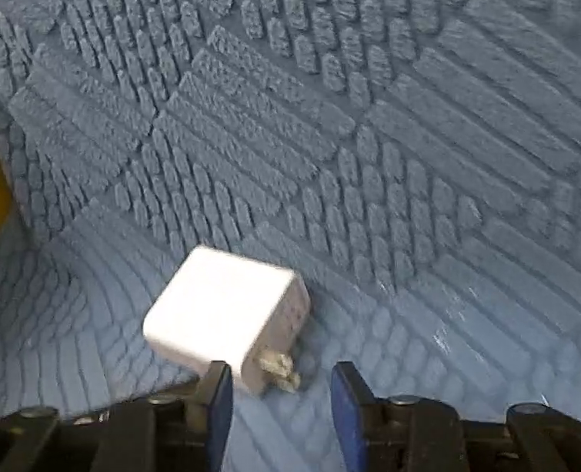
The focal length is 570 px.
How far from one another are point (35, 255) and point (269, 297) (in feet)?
0.513

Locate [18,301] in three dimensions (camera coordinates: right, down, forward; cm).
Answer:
(-15.2, 3.7, 29.2)

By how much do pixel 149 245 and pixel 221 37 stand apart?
0.119m

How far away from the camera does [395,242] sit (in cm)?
21.5

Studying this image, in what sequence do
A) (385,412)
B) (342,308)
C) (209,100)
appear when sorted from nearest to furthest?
1. (385,412)
2. (209,100)
3. (342,308)

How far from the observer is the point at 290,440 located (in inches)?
8.24

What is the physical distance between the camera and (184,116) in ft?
0.714

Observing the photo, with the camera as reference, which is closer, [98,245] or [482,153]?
[482,153]

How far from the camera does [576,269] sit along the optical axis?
0.188 m

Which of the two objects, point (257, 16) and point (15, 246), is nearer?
point (257, 16)

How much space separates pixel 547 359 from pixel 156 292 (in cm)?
18.4

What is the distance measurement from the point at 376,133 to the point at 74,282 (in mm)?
191

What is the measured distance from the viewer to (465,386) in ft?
0.674

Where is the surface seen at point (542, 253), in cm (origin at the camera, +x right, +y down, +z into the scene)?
(9.1, 0.6, 19.1)

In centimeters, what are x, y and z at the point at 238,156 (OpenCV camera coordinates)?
(-2.0, -3.1, 22.0)

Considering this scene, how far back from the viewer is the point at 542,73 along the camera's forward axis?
0.151m

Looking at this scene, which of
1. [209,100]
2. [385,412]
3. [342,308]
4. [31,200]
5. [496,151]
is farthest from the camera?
[31,200]

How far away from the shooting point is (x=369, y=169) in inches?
7.85

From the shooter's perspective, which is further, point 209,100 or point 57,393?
point 57,393

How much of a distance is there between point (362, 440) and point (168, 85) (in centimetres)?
16.4

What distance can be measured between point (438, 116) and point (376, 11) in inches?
1.53

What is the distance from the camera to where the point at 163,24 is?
0.642 ft

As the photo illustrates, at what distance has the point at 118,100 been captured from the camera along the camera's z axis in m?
0.229
